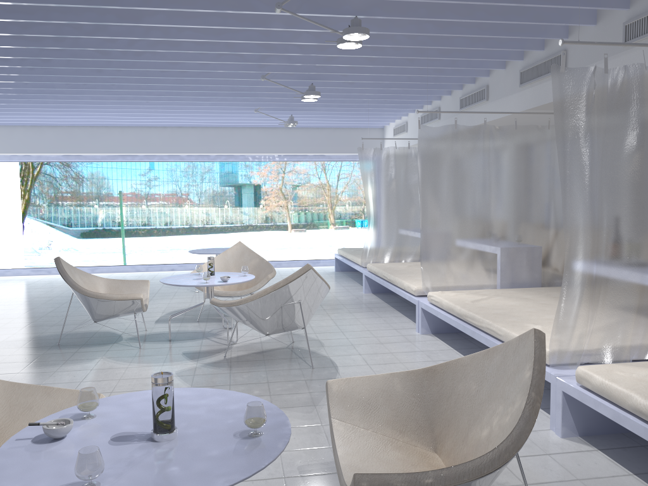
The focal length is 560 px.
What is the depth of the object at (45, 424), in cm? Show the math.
Endpoints: (28, 424), (65, 423)
Physical size ≈ 11.0 cm
Size in the image = sqrt((65 - 28)^2 + (424 - 423)^2) = 37 px
Distance = focal length * physical size / size in the image = 560 * 11.0 / 37 = 166.5 cm
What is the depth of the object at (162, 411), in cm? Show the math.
Endpoints: (160, 372), (165, 440)
Physical size ≈ 19.9 cm
Size in the image = sqrt((165 - 160)^2 + (440 - 372)^2) = 68 px
Distance = focal length * physical size / size in the image = 560 * 19.9 / 68 = 163.9 cm
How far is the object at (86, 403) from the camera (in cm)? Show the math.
Endpoints: (87, 387), (87, 419)
Physical size ≈ 10.3 cm
Size in the image = 419 - 387 = 32 px
Distance = focal length * physical size / size in the image = 560 * 10.3 / 32 = 180.2 cm
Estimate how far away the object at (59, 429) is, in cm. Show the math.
Endpoints: (44, 433), (73, 422)
Physical size ≈ 9.1 cm
Size in the image = sqrt((73 - 44)^2 + (433 - 422)^2) = 31 px
Distance = focal length * physical size / size in the image = 560 * 9.1 / 31 = 164.4 cm
